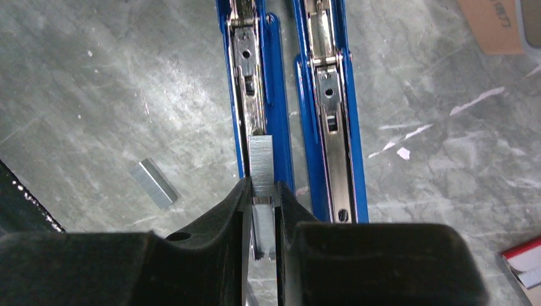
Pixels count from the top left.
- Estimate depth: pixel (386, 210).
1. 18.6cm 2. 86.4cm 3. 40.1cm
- 1
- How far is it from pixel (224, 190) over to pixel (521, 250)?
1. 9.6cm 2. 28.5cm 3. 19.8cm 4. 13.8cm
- 3
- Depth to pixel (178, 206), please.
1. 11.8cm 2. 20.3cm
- 2
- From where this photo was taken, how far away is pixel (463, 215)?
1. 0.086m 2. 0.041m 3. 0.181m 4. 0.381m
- 3
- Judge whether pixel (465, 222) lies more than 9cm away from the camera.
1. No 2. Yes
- 2
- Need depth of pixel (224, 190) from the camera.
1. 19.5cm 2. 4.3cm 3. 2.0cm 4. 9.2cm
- 1
